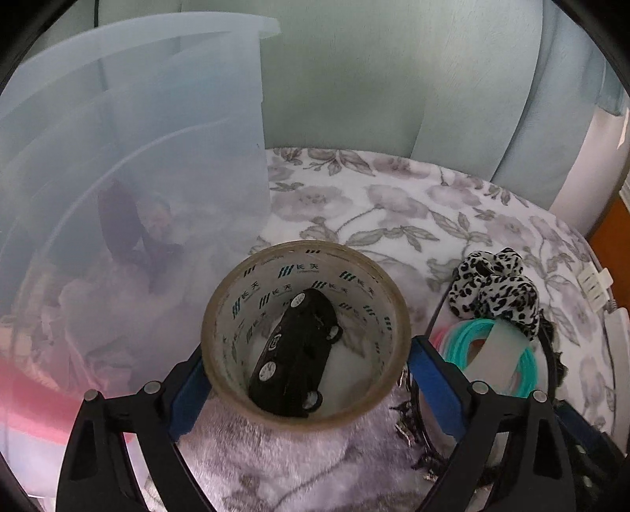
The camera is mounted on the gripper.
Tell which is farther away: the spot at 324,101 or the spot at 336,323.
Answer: The spot at 324,101.
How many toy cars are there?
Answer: There is one toy car.
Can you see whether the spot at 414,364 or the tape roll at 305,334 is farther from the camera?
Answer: The tape roll at 305,334.
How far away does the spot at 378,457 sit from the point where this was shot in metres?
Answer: Approximately 0.096 m.
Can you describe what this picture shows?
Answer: A gripper's dark jaws reach toward a round tape roll with a small black toy car inside it, on a floral cloth beside a translucent plastic tub and some hair ties, with a pale green curtain behind.
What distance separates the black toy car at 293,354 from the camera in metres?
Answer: Approximately 0.107 m.
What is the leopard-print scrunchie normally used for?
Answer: It is normally used for tying back hair.
